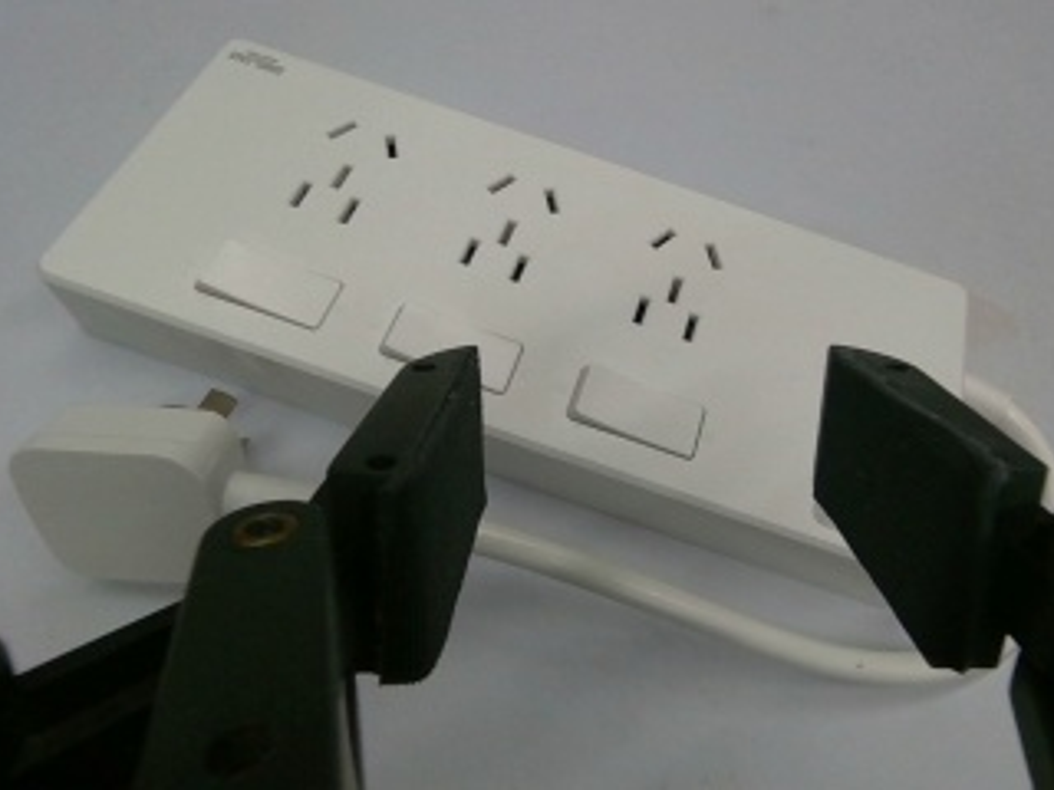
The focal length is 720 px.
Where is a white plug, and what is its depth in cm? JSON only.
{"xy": [113, 478], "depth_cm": 13.0}
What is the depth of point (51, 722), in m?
0.065
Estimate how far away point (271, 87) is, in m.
0.188
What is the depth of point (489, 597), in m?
0.163
